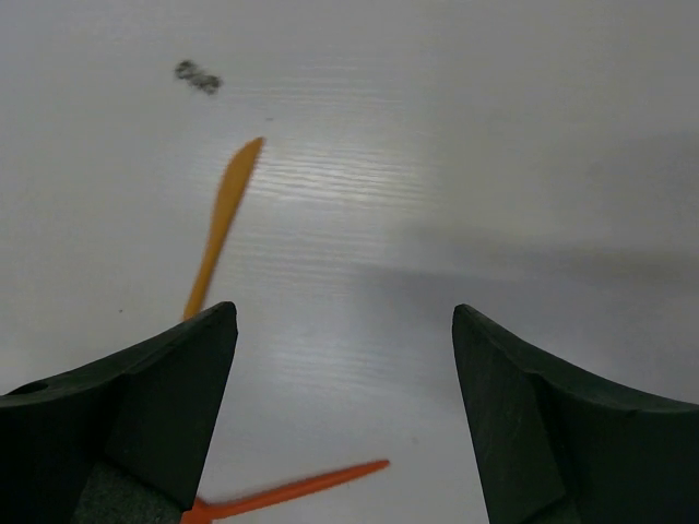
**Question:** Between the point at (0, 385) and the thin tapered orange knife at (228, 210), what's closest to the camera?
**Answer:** the thin tapered orange knife at (228, 210)

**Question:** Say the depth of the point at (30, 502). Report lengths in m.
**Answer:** 0.062 metres

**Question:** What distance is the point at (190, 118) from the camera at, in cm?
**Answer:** 23.6 centimetres

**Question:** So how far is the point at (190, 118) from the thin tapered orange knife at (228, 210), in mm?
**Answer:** 55 millimetres

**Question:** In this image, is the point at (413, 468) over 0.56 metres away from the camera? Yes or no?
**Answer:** no

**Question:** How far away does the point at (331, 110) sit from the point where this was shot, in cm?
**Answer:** 21.5 centimetres

